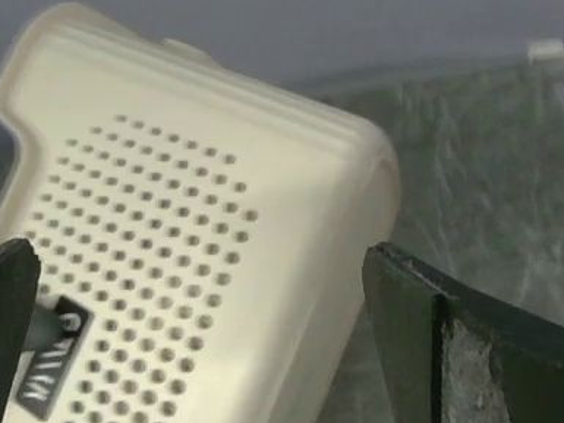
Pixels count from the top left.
In the real scene, the spot at (293, 341) and the spot at (538, 360) are separated by 0.195m, point to point.
The spot at (472, 227) has a depth from the camera of 0.608m.
The distance from the camera to the spot at (538, 360) is 0.077m.
Seen from the camera, the spot at (462, 196) lies at a depth of 0.625m.
In camera coordinates, the spot at (81, 76) has a depth of 0.297m.
The camera is separated from the spot at (303, 294) by 0.263m.
Along the camera's viewing axis, the spot at (299, 129) is 0.282m out.
